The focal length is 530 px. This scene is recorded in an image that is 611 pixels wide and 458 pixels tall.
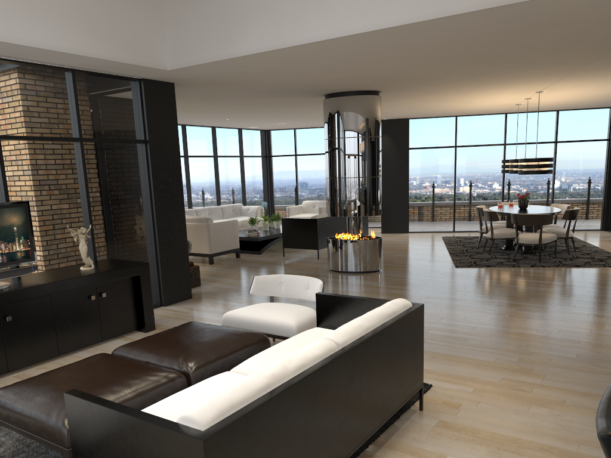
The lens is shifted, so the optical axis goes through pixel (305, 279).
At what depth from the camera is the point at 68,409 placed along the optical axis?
222 cm

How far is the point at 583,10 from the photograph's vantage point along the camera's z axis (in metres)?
4.00

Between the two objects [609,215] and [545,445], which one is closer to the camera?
[545,445]

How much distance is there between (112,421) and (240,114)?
360 inches

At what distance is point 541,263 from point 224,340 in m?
6.50

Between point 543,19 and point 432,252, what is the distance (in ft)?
19.7

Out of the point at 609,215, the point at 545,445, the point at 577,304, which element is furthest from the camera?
the point at 609,215

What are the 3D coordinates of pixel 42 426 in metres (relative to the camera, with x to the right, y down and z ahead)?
(-1.35, 0.75, 2.71)

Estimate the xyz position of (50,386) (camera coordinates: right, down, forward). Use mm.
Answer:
(-1444, 608, 2982)

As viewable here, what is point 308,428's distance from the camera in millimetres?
2344

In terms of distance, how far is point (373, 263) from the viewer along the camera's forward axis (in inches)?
325

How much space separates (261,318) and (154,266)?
8.83ft

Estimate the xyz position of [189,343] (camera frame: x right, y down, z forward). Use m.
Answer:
(-0.81, 0.44, 3.66)

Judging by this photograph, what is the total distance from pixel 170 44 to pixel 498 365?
459cm

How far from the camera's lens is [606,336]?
16.2ft

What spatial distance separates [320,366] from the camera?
2.41 m

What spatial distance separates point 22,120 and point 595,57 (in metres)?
6.09

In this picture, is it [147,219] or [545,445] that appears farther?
[147,219]

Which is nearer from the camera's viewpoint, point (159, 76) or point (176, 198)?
point (159, 76)

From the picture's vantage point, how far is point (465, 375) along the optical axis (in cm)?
414

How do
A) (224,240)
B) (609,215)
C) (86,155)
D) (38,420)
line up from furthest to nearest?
(609,215), (224,240), (86,155), (38,420)

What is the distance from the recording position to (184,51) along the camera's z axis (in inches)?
217

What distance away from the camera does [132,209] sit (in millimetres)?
6240
